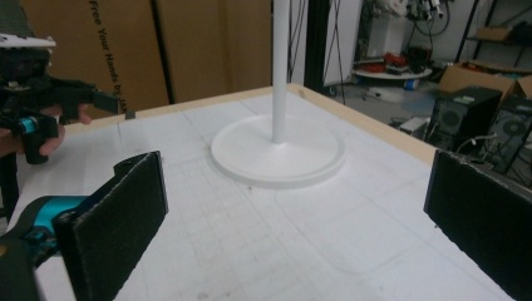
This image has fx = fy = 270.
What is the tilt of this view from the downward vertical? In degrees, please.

60

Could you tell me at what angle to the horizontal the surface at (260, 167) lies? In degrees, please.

1

